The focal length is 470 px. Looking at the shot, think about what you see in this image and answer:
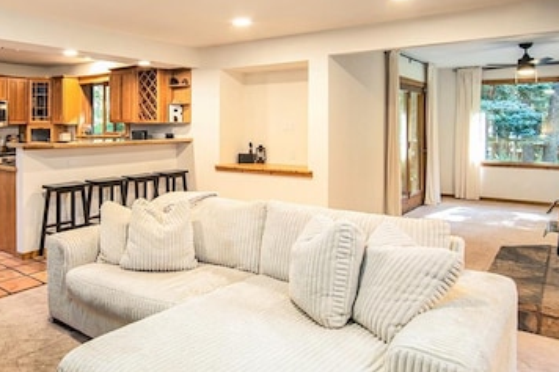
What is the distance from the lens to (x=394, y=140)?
6.82 metres

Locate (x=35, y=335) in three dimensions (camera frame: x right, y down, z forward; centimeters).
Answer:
(-162, 99, 305)

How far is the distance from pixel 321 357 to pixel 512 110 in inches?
318

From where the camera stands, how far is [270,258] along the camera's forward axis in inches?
116

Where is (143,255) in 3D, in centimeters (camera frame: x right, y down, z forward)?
(-86, 43, 295)

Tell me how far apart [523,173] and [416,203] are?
1.89m

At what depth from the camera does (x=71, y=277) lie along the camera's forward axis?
2906 millimetres

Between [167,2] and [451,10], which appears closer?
[167,2]

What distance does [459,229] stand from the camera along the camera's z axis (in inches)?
271

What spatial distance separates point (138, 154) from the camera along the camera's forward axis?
5847 millimetres

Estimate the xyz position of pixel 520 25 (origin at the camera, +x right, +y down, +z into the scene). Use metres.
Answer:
(1.99, -1.38, 4.31)

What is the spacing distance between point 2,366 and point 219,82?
4257mm

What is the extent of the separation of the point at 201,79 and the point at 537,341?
4.44m

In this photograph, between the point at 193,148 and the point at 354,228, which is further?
the point at 193,148

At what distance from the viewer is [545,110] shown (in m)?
8.66

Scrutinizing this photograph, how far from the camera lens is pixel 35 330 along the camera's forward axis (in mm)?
3112

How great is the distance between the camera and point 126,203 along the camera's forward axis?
223 inches

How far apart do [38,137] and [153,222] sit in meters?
5.18

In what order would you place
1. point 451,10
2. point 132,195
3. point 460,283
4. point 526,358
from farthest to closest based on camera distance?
point 132,195
point 451,10
point 526,358
point 460,283

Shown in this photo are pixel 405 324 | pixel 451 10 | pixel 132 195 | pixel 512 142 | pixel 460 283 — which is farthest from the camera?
pixel 512 142

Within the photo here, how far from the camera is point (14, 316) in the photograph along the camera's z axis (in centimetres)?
330

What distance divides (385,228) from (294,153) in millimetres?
3690
